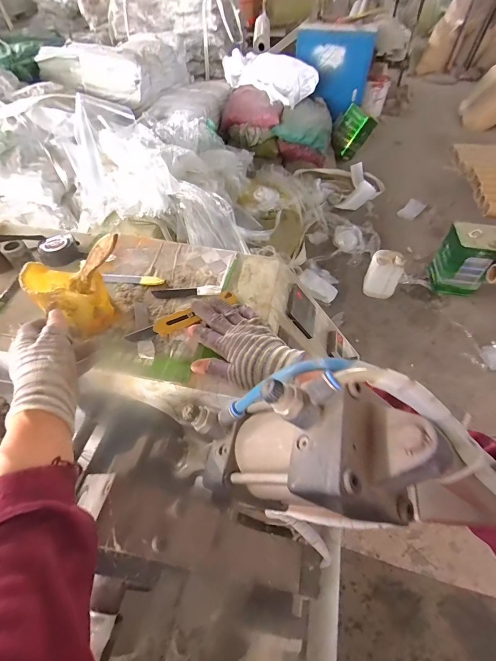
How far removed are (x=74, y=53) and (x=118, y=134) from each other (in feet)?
2.622

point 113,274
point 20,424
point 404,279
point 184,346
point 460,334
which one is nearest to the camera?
point 20,424

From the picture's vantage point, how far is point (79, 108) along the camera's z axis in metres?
1.855

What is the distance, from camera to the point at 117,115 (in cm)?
193.8

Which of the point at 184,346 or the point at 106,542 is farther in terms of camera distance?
the point at 184,346

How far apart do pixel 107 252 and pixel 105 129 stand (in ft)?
6.275

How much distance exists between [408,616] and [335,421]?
126.6cm

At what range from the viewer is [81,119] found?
1.796m

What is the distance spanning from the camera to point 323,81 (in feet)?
7.550

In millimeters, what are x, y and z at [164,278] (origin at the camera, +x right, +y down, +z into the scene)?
(-139, -85, 517)

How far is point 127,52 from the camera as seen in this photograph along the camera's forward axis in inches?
76.43

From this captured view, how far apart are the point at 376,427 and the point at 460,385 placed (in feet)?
5.978

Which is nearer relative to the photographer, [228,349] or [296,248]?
[228,349]

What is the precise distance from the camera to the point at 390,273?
164.2 centimetres

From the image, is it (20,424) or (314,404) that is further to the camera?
(20,424)

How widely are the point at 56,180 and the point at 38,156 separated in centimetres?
17.8

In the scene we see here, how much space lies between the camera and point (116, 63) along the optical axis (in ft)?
6.494

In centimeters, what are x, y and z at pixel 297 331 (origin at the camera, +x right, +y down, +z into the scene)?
(8.3, 0.2, 52.3)

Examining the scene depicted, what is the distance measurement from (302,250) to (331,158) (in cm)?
109.2

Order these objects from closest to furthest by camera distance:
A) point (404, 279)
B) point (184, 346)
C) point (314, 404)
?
point (314, 404) < point (184, 346) < point (404, 279)

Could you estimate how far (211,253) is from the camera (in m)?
0.560

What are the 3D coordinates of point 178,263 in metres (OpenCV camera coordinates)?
(-0.121, -0.116, 0.540)

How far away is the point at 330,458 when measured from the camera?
0.571 ft
